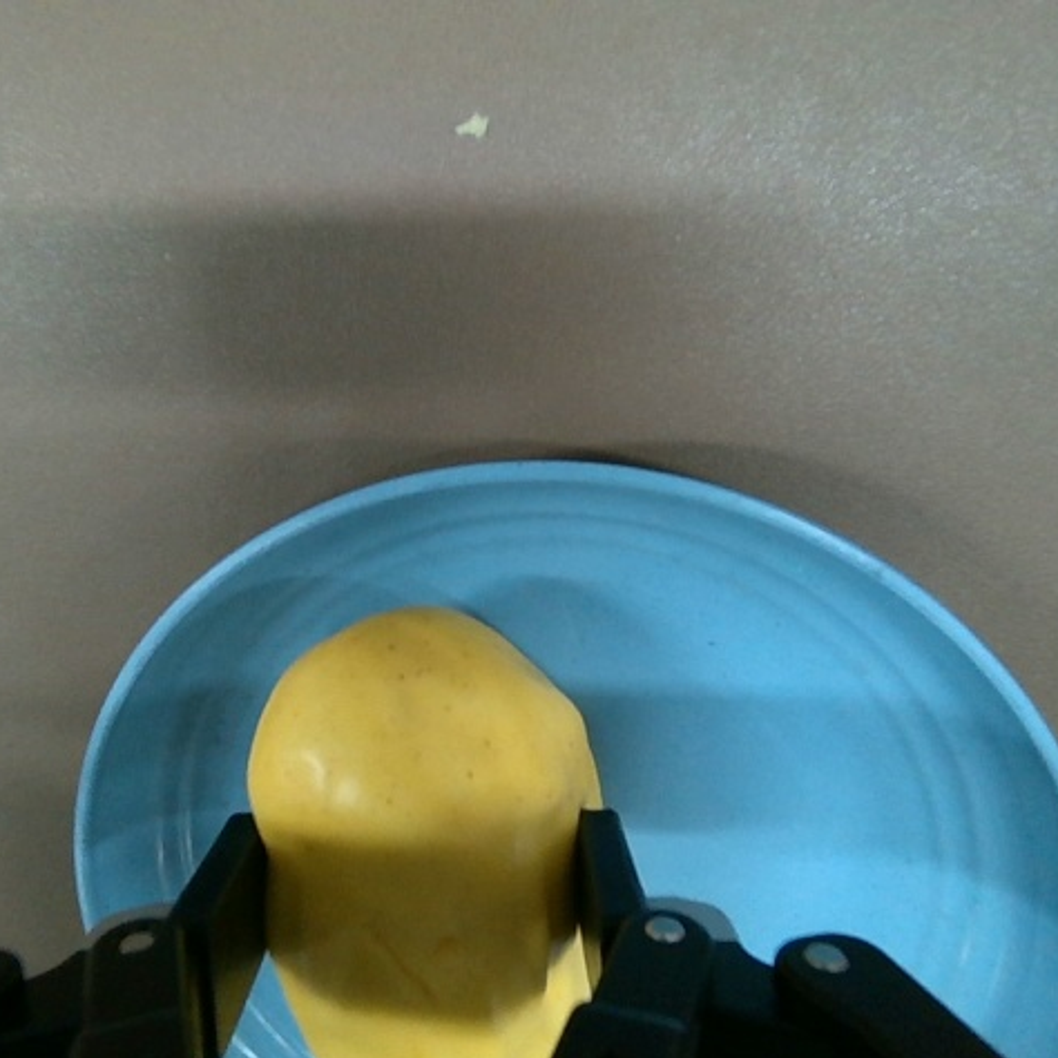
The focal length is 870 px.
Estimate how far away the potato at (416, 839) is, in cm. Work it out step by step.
Actual span ≈ 5.2 cm
Edges: (262, 839), (576, 839)
Span in the image = 576 - 262 = 314 px
Distance = focal length · actual span / span in the image = 870 · 5.2 / 314 = 14.4 cm
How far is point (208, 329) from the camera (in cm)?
16.8
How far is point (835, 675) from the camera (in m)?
0.161
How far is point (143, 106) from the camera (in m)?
0.158
